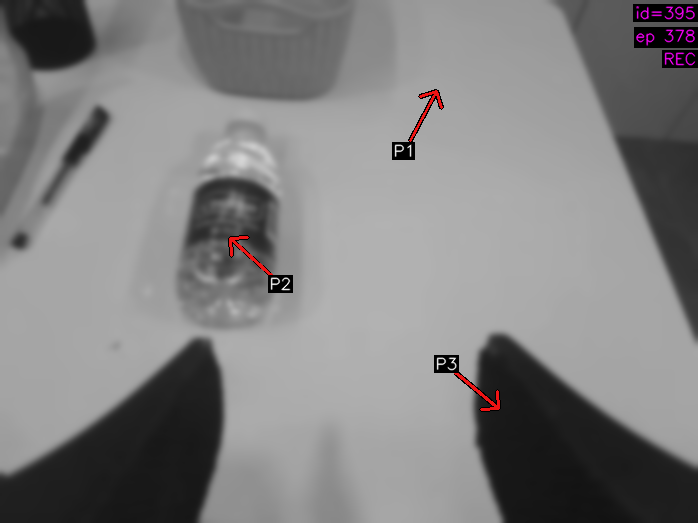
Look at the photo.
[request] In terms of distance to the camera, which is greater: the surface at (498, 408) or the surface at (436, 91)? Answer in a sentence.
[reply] I think the surface at (436, 91).
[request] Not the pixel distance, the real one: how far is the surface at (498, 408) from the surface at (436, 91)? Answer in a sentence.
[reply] It comes to 47.5 cm.
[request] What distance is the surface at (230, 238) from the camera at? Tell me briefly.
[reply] About 33.9 cm from the camera.
